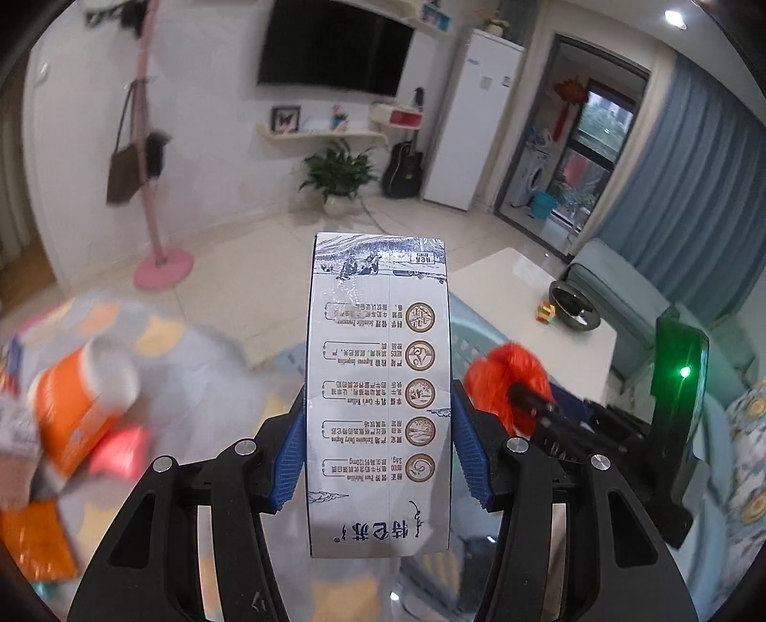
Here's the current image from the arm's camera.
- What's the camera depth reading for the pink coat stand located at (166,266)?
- 123.5 centimetres
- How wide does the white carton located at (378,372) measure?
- 5.5 centimetres
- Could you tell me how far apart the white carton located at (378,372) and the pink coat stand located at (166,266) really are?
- 162.6 centimetres
